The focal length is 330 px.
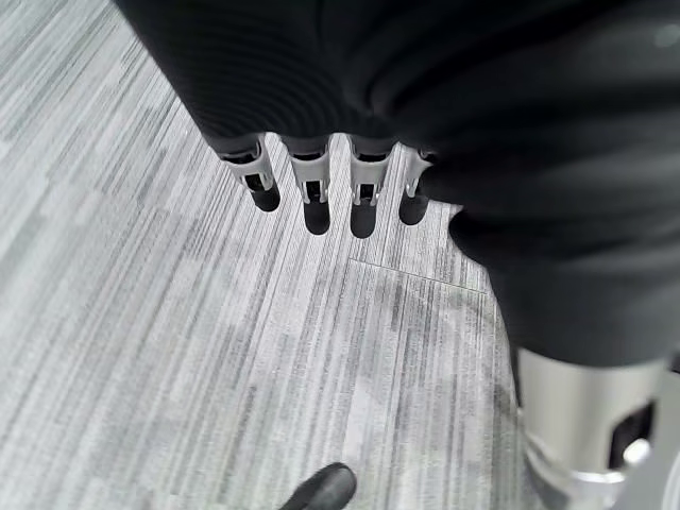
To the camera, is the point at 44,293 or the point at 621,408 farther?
the point at 44,293

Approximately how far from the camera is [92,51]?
27.76 inches

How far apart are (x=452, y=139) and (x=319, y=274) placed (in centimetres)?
56.8

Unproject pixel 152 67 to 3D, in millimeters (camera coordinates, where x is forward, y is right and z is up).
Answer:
(719, -425, 447)

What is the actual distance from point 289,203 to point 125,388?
0.415 metres

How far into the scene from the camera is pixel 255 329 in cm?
56.2

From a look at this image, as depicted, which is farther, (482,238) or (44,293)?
(44,293)

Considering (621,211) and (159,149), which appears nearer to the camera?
(621,211)

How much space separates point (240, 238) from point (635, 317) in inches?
24.10

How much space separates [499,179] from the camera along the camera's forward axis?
0.065 metres

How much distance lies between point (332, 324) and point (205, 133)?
1.692 ft

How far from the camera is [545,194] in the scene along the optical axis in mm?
62

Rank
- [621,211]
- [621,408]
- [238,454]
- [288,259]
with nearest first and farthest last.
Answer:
[621,211], [621,408], [238,454], [288,259]

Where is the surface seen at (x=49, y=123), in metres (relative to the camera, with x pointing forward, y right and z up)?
(0.625, -0.569, 0.285)

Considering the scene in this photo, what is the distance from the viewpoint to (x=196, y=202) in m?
0.631

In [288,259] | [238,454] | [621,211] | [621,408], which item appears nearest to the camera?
[621,211]

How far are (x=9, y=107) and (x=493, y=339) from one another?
40.37 inches

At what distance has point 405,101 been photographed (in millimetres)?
63

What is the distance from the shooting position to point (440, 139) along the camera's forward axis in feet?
0.219

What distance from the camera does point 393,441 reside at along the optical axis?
1.789 ft

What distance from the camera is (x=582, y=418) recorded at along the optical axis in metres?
0.108

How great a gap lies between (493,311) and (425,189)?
0.640m

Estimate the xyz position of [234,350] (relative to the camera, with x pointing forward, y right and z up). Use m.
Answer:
(0.544, -0.188, -0.126)
